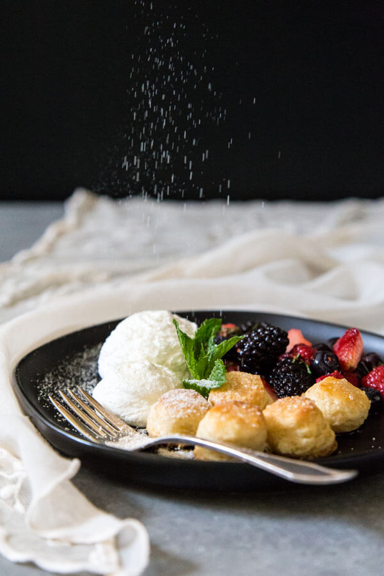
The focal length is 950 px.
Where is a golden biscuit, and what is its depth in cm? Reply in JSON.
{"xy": [298, 429], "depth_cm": 51.5}
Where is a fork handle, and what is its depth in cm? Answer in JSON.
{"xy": [268, 461], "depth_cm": 47.6}
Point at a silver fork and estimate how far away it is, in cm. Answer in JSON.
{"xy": [118, 429], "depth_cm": 55.5}
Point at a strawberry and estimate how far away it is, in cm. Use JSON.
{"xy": [349, 349], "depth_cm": 64.9}
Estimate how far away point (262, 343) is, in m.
0.647
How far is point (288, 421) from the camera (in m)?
0.517
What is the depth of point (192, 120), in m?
0.749
